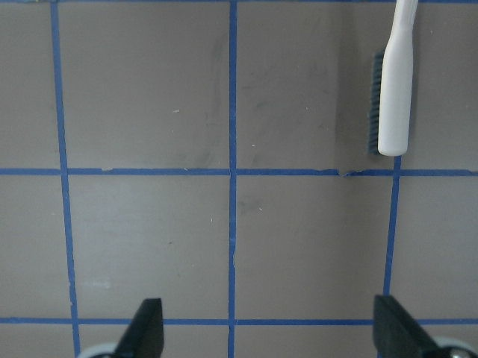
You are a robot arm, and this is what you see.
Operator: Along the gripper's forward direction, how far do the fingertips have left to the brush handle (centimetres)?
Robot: roughly 28.3 centimeters
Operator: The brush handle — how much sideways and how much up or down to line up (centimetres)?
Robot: right by 17.7 centimeters and up by 16.7 centimeters
